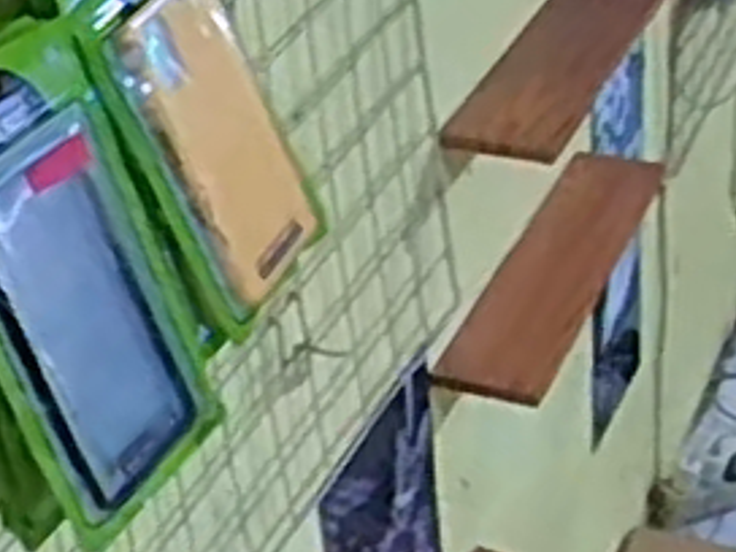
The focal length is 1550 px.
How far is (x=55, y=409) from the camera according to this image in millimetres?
658

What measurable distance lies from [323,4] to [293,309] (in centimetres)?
21.1

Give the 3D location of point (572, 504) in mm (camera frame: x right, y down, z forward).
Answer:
(303, 340, 2332)

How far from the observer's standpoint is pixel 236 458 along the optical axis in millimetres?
1039

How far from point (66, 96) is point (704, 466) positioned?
184.5cm

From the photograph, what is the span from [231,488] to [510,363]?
0.741 m

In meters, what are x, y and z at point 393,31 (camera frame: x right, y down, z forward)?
(0.019, -0.184, 1.161)

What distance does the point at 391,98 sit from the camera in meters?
1.183

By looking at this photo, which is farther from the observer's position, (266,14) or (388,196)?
(388,196)

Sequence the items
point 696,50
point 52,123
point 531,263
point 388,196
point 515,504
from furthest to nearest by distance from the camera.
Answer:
1. point 515,504
2. point 696,50
3. point 531,263
4. point 388,196
5. point 52,123

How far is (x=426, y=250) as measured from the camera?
50.61 inches

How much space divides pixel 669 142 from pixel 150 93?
56.96 inches

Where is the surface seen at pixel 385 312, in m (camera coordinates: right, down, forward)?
(0.014, 0.029, 1.228)

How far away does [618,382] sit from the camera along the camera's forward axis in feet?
7.260

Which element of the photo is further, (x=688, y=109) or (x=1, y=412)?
(x=688, y=109)

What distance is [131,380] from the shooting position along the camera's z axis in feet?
2.278

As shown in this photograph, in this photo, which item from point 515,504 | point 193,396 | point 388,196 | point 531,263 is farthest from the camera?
point 515,504

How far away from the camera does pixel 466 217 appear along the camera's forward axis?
130.6 centimetres

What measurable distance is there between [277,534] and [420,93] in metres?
0.361

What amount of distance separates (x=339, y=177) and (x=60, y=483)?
1.676ft

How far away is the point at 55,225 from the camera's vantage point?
0.664 metres

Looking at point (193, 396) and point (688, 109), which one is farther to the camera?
point (688, 109)

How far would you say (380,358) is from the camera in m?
1.230
